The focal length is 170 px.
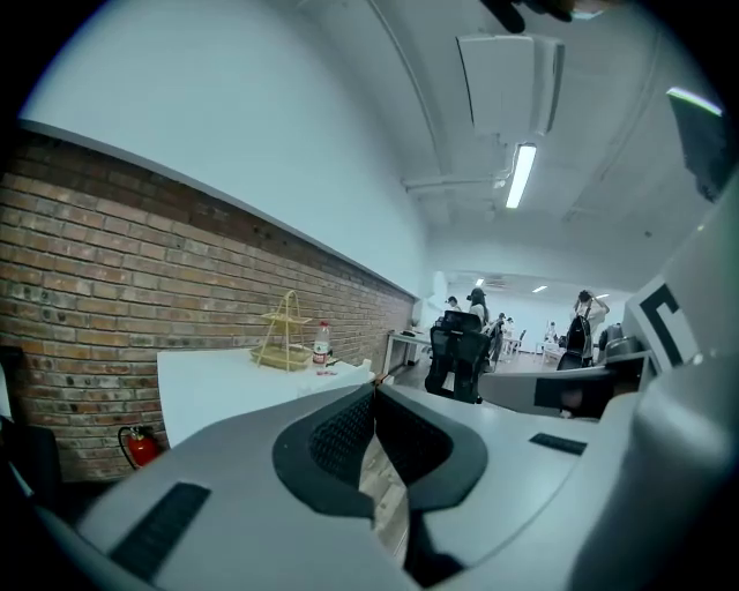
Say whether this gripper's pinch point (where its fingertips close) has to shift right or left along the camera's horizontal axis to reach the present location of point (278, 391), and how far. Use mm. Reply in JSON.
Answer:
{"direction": "left", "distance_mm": 319}

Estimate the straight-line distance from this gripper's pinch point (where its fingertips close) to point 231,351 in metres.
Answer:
0.928

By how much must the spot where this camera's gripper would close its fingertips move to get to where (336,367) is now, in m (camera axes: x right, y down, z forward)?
(-0.180, 0.292, 0.718)

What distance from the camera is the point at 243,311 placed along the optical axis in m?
0.780

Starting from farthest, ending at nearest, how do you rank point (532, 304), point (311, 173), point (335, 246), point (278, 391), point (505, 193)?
point (532, 304)
point (505, 193)
point (335, 246)
point (311, 173)
point (278, 391)

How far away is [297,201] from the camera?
0.840 meters

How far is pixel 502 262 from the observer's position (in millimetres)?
2718

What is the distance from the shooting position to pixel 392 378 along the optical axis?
89.90 inches

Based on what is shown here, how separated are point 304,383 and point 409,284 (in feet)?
7.484

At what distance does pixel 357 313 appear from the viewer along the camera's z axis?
1723 millimetres

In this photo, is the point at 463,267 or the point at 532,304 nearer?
the point at 463,267

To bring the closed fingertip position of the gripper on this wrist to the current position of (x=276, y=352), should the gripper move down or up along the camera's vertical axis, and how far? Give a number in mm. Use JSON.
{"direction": "down", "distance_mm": 217}

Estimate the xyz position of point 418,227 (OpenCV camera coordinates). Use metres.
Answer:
(0.799, -1.192, 2.779)

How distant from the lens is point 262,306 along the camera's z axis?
878 millimetres

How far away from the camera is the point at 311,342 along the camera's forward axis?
122.0 centimetres

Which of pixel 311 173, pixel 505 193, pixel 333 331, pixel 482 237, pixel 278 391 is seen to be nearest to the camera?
pixel 278 391

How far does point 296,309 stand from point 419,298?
2684 millimetres

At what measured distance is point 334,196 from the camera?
3.524 ft

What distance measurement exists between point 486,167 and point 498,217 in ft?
4.358

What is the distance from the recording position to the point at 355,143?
114.7cm

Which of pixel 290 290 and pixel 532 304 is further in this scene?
pixel 532 304

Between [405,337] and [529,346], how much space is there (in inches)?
200.01

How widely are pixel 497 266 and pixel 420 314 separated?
67.51 inches

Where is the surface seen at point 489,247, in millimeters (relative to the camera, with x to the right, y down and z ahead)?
(2211, -956, 2856)

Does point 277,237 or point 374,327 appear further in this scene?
point 374,327

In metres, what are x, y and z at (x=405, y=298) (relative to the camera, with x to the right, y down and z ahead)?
(0.604, 0.001, 3.005)

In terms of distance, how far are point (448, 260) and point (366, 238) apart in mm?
2351
